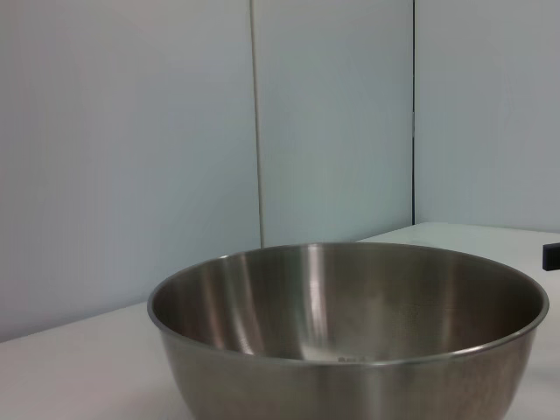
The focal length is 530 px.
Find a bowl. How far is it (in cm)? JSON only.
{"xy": [350, 332], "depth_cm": 39.1}
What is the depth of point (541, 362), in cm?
39.5
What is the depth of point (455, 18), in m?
0.854
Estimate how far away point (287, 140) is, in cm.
72.4
